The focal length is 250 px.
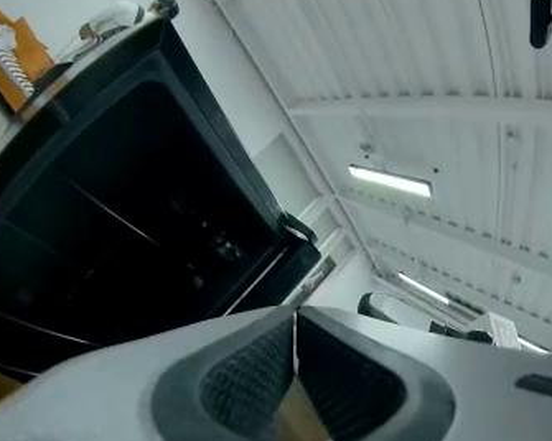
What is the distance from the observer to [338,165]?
13.188 ft

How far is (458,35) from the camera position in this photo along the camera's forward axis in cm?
116.9

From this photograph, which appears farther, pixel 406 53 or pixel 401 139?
pixel 401 139

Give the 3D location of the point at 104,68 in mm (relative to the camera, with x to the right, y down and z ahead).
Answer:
(-131, -110, 145)

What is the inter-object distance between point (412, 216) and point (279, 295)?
3.61 m

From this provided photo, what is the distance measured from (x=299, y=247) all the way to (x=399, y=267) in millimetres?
4990

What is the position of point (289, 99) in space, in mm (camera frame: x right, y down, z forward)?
(181, -1764, 3344)

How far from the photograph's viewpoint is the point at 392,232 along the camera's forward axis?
4187 mm

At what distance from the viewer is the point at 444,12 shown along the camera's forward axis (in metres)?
1.11

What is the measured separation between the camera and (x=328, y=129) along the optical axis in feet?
11.03

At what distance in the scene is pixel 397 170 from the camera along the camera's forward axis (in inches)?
115.35

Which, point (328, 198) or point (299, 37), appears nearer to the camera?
point (299, 37)

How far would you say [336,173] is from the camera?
4286 mm

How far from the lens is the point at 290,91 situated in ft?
10.80

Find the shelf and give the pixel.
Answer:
[111,206]

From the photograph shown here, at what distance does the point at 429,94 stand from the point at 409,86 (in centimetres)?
19.9

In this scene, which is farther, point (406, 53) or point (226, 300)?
point (406, 53)

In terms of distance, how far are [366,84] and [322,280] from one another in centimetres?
374.6
